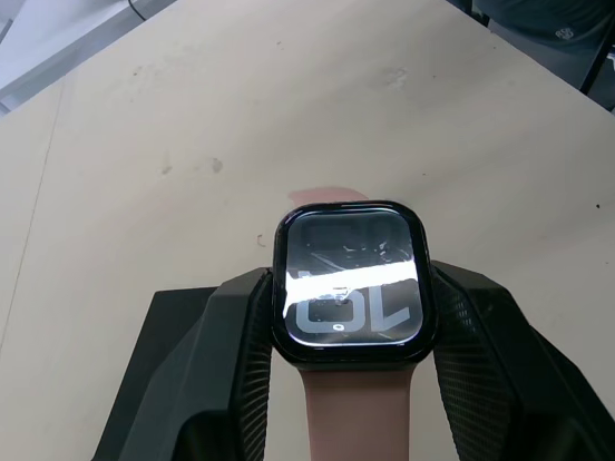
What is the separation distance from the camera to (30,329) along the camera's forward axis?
14.13 inches

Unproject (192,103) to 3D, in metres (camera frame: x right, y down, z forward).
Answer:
(-0.118, -0.130, 0.454)

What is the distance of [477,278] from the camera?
3.36 inches

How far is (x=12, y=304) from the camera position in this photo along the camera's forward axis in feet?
1.294

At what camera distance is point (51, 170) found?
0.528 meters

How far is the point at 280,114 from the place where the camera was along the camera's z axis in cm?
36.1

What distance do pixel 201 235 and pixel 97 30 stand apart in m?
0.846

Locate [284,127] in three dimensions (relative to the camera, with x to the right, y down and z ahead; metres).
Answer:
(-0.018, -0.080, 0.346)

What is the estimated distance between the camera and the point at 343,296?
0.090m

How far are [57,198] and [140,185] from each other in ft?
0.455

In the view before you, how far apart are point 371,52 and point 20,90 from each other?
3.256ft

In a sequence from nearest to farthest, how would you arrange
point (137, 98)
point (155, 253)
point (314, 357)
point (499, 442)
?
1. point (499, 442)
2. point (314, 357)
3. point (155, 253)
4. point (137, 98)

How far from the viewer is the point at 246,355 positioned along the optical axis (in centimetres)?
6.7

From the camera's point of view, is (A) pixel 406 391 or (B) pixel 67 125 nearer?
(A) pixel 406 391

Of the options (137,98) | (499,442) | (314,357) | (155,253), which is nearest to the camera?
(499,442)

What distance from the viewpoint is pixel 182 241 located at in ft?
1.060

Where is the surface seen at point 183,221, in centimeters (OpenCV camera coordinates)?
(-9.5, -0.7, 33.8)

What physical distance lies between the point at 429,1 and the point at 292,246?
1.121 feet

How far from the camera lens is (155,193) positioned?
0.383 metres

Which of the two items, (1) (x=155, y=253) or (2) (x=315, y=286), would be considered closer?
(2) (x=315, y=286)

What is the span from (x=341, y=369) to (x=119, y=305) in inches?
10.73

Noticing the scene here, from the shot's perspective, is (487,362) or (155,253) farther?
(155,253)

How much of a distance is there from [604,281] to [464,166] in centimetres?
9.3
